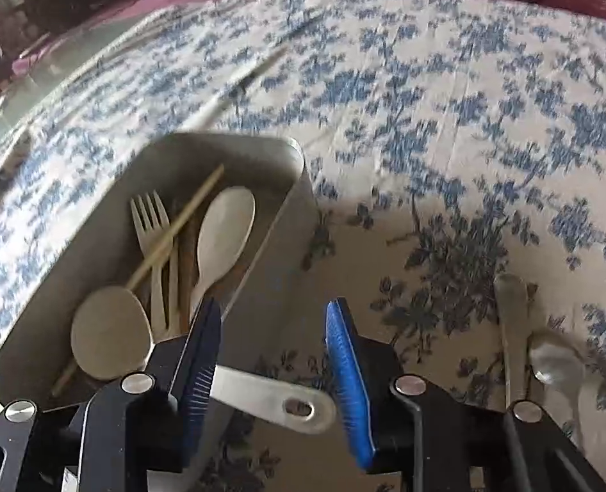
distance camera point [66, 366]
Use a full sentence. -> In this image, the depth of point [66, 366] is roughly 21.0 centimeters.
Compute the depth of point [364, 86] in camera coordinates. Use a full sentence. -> Judging by eye, point [364, 86] is 33.9 centimeters from the camera.
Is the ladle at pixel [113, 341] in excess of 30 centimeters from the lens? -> no
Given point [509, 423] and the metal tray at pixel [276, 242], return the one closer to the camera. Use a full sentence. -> Of point [509, 423] and the metal tray at pixel [276, 242], the lower depth value goes to point [509, 423].
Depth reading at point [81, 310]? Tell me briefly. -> Looking through the camera, point [81, 310] is about 21.4 centimeters away.
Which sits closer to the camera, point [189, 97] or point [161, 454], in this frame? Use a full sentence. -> Of point [189, 97] and point [161, 454], the lower depth value goes to point [161, 454].
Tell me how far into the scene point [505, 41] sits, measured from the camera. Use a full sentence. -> From where the picture was taken, point [505, 41] is about 35.7 centimeters away.
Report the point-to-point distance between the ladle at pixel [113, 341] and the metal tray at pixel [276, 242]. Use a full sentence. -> A string stretched from the ladle at pixel [113, 341] to the metal tray at pixel [276, 242] would measure 11.6 centimeters.
